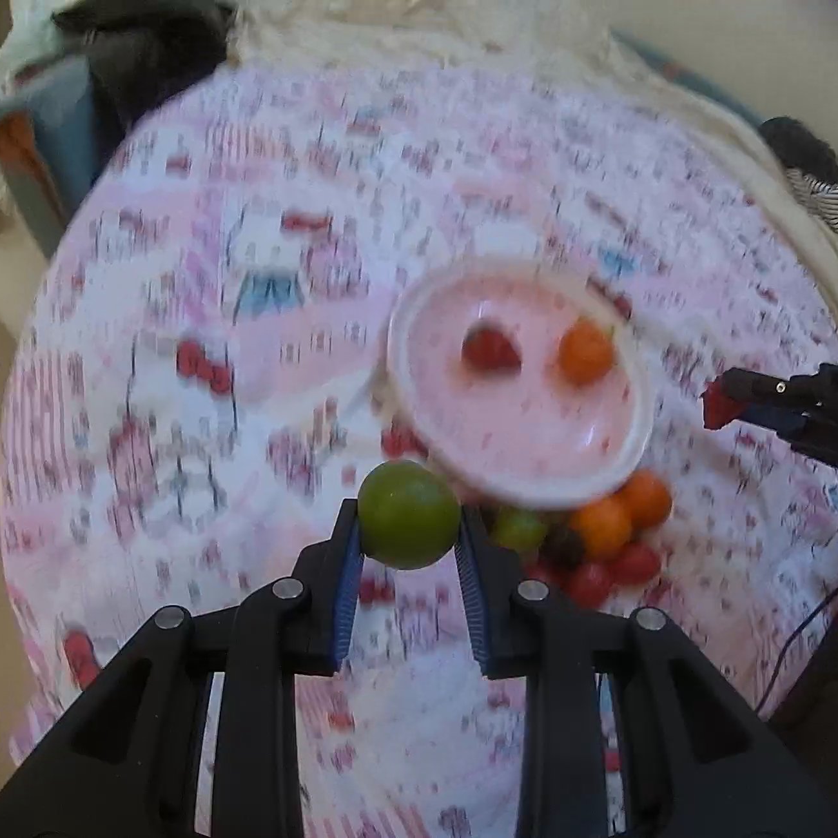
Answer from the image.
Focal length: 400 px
Would a sleeve tailored to the white plate at (406,361) be too loose on the small orange fruit at (584,351)?
Answer:
Yes
Is the statement that the small orange fruit at (584,351) outsizes the white plate at (406,361) in real life untrue?
Answer:
Yes
To keep a napkin apart from the small orange fruit at (584,351), which side of the photo, left or right, should it be placed on?
Answer:
Left
